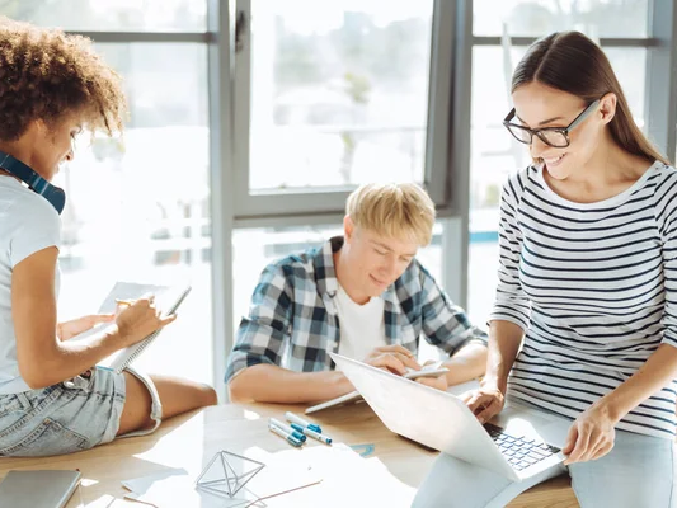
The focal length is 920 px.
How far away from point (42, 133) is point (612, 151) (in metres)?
1.07

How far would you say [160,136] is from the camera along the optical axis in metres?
3.12

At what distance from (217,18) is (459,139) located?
995mm

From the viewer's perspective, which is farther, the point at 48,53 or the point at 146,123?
the point at 146,123

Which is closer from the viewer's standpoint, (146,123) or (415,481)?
(415,481)

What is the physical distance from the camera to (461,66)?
331 cm

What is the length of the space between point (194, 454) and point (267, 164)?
1673 millimetres

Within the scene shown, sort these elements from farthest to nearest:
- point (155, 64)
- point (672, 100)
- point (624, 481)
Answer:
point (672, 100) > point (155, 64) > point (624, 481)

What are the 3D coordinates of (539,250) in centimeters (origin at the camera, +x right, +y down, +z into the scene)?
(39, -1, 179)

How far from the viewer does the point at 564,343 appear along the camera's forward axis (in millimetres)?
1797

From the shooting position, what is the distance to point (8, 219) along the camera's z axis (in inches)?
63.2

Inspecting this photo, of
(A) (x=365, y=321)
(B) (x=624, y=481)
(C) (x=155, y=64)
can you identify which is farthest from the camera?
(C) (x=155, y=64)

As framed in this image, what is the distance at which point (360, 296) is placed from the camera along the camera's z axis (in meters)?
2.31

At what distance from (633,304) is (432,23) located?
1.87 metres

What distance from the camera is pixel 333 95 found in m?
3.24

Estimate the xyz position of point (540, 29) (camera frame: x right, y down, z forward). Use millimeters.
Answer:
(758, -842, 3463)

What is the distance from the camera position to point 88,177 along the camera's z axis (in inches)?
122

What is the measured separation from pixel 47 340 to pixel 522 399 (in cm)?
91

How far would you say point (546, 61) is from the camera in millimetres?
1644

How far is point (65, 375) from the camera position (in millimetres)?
1634

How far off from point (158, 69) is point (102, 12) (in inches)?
10.0

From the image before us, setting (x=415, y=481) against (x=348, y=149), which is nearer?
(x=415, y=481)

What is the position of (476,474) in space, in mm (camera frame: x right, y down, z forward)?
(235, 374, 1564)
